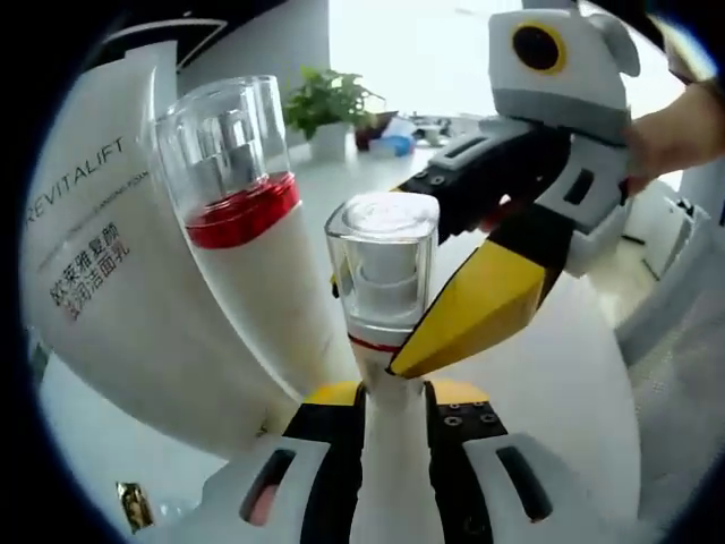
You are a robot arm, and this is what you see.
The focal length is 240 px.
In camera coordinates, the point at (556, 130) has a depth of 7.8cm.
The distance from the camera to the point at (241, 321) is 7.0cm.
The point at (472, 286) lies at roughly 6.2cm from the camera.
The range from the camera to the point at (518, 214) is 6.6cm.
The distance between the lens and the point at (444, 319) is 6.2cm.
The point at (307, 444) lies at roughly 6.0cm from the camera.
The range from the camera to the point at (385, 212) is 6.5cm.
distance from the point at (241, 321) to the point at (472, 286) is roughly 7.4cm
